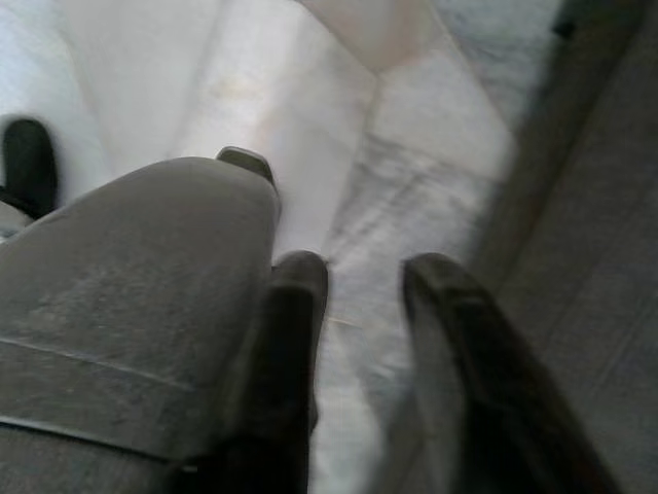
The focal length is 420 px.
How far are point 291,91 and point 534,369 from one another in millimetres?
576

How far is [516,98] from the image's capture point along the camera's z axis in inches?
25.11

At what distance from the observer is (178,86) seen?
0.556 meters

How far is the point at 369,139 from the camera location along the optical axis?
61.9 centimetres

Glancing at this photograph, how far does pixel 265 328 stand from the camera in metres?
0.066

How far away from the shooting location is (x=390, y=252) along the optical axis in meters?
0.641

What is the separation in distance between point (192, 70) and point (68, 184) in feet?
0.743

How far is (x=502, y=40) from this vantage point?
61.6cm

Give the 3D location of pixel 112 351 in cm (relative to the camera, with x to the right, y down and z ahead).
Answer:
(-4.6, 2.3, 8.7)

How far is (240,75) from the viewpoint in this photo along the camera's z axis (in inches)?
22.34

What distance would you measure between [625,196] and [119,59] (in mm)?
585

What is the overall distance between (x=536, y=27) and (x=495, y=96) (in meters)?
0.108

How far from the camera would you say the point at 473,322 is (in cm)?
6.9

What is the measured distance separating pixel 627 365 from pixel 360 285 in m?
0.387

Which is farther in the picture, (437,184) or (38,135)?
(437,184)

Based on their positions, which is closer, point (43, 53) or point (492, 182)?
point (43, 53)

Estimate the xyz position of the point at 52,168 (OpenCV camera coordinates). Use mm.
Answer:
(-371, -98, 548)

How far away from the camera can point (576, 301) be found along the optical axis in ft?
1.099

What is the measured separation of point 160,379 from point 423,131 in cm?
60.5

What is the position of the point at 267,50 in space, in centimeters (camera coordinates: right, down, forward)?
(-8.8, -26.0, 56.6)

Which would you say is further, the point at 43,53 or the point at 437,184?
the point at 437,184
